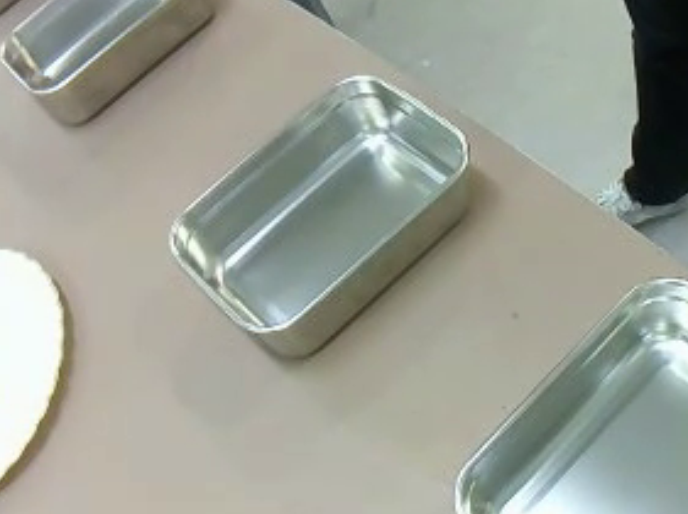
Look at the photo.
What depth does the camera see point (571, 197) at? 572 millimetres
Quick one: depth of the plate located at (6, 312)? 654 millimetres
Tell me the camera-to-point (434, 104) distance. 646 millimetres
